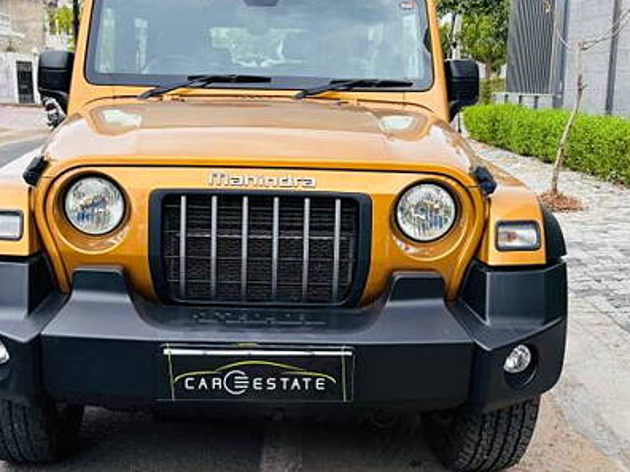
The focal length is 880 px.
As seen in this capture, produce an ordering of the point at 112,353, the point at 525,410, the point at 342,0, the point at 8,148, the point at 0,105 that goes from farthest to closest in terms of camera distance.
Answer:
1. the point at 0,105
2. the point at 8,148
3. the point at 342,0
4. the point at 525,410
5. the point at 112,353

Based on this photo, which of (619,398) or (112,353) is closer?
(112,353)

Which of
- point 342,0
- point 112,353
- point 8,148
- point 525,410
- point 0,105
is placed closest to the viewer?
point 112,353

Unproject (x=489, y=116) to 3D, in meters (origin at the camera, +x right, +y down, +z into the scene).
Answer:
(3.60, -2.48, 18.52)

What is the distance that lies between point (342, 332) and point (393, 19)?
2.01m

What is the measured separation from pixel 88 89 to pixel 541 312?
2266 mm

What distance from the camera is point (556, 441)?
3895 millimetres

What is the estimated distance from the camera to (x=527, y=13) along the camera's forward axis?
65.0ft

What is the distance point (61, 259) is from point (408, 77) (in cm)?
198

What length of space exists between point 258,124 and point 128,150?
50 cm

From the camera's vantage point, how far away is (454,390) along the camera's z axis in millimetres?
2808

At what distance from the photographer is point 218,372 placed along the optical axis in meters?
2.70

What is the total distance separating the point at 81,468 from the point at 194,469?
442mm

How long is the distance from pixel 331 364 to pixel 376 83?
1.75 meters

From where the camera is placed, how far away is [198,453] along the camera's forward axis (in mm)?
3586

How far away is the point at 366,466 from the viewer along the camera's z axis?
139 inches

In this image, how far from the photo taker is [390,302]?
2838mm

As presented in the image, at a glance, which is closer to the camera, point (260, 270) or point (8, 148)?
point (260, 270)

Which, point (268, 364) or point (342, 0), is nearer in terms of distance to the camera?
point (268, 364)

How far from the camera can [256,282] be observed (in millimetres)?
2926

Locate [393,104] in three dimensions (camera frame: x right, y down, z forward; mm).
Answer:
(354, -598, 4016)

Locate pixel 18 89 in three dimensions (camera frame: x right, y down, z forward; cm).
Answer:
(-1653, -816, 4829)

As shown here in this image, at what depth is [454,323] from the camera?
2819mm
